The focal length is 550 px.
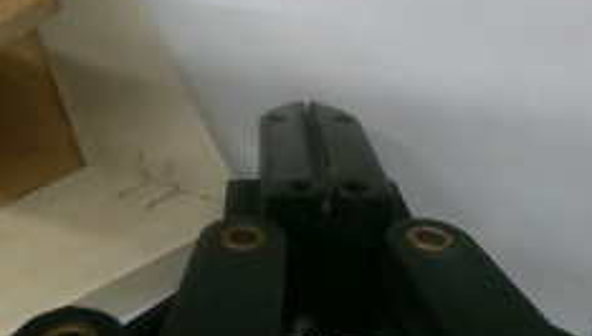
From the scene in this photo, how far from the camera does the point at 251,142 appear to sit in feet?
0.39

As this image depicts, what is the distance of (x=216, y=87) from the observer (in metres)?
0.13

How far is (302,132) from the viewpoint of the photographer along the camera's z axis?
98mm

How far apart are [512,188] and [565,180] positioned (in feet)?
0.04

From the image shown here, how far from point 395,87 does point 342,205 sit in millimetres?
59

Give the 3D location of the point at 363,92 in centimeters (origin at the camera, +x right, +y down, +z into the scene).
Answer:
(1.6, -1.8, 13.1)

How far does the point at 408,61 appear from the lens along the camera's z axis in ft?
0.43

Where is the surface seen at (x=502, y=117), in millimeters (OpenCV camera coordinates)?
(45, -11, 123)

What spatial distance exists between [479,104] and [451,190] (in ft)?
0.07

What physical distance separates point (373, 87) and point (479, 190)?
1.33 inches

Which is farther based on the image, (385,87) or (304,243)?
(385,87)

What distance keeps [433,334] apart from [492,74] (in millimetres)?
82

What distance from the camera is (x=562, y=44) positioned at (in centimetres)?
13.0

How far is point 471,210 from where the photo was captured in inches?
4.56

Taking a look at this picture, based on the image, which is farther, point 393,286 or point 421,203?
point 421,203

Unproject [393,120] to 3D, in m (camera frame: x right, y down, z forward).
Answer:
(0.022, -0.011, 0.127)

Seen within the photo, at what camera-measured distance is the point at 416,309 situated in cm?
6.6

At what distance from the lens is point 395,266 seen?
0.07m

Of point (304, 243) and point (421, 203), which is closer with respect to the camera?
point (304, 243)

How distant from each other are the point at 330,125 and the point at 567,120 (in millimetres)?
56

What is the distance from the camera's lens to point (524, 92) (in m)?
0.12
